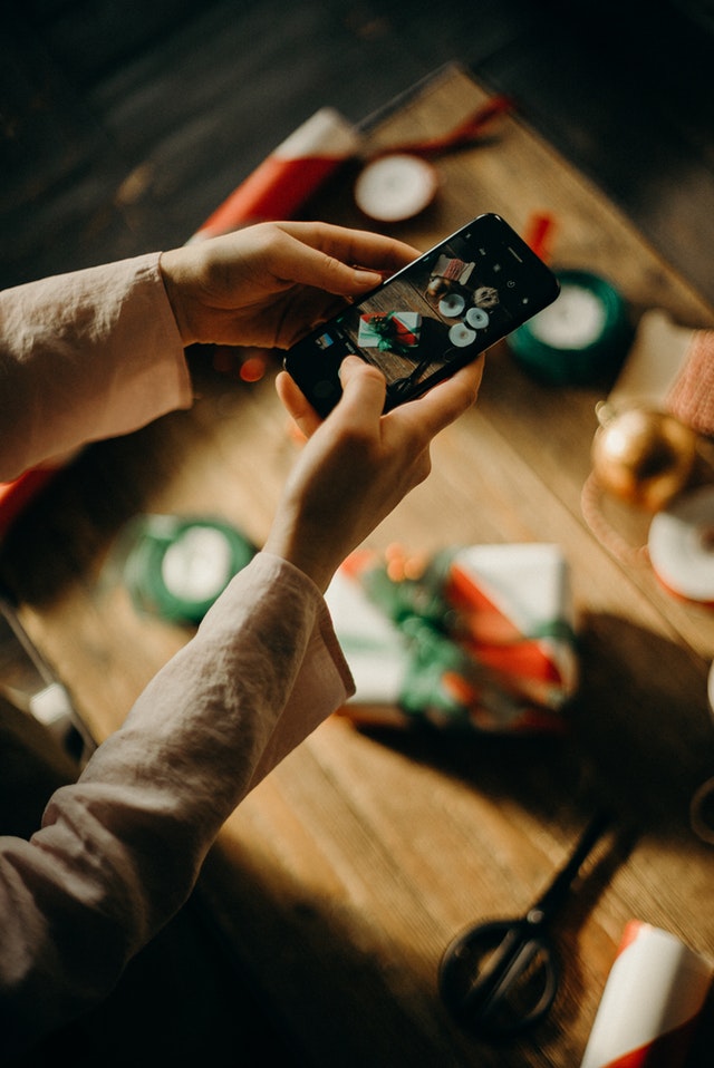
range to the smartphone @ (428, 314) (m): 0.611
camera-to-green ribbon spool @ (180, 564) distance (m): 0.717
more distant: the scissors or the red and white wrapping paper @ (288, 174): red and white wrapping paper
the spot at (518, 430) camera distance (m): 0.750
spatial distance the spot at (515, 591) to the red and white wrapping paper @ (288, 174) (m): 0.381
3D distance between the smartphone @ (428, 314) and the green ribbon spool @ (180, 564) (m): 0.250
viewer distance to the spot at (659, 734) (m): 0.673
